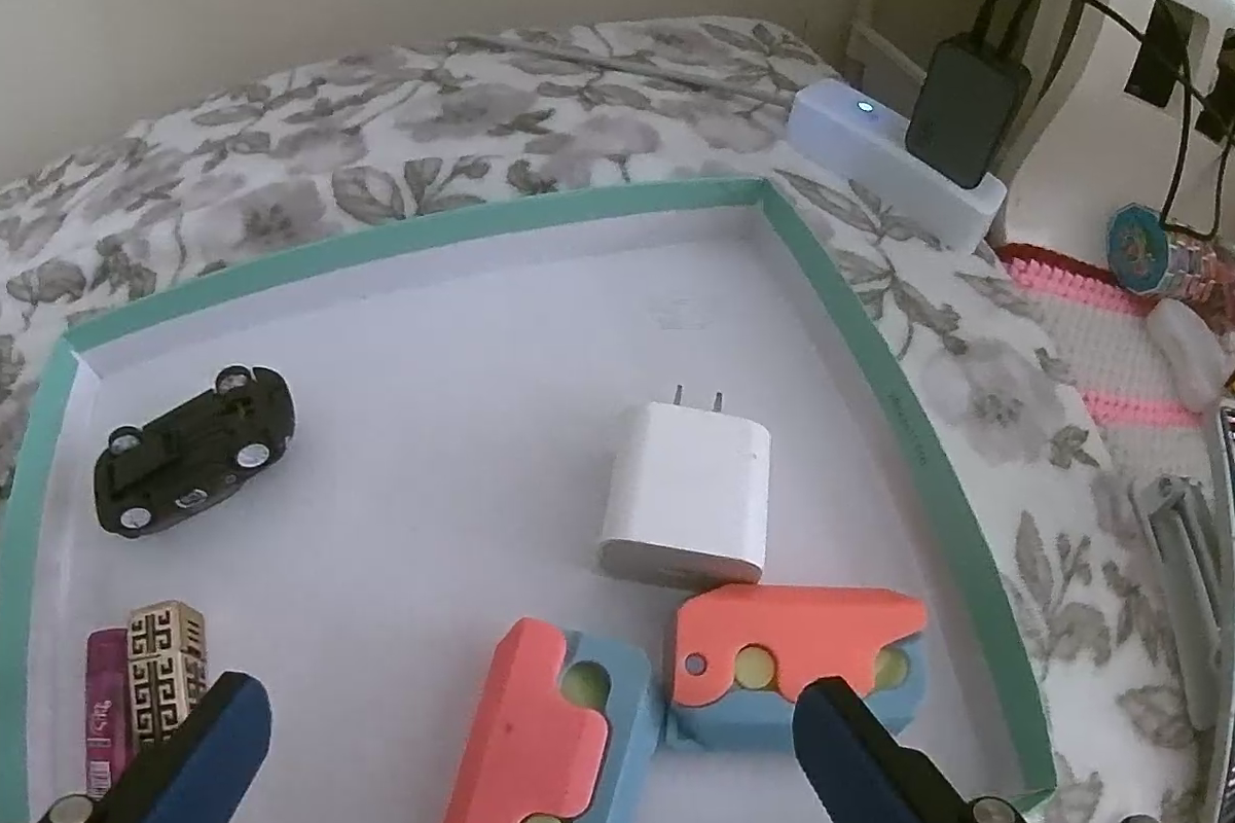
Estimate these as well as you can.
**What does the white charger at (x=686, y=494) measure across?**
~4.0 centimeters

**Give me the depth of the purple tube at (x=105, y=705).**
~14.9 centimeters

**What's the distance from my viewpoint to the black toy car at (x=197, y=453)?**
~17.1 centimeters

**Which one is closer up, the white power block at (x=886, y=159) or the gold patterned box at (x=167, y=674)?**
the gold patterned box

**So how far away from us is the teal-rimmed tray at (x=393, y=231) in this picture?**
~20.7 centimeters

